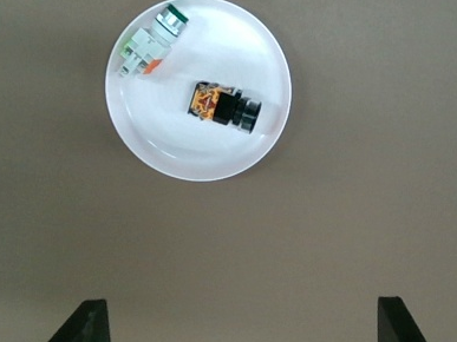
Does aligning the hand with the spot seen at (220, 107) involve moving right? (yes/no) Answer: No
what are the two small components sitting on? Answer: a white plate
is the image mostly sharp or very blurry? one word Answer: sharp
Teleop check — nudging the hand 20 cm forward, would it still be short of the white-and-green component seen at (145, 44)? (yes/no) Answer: Yes
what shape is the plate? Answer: round
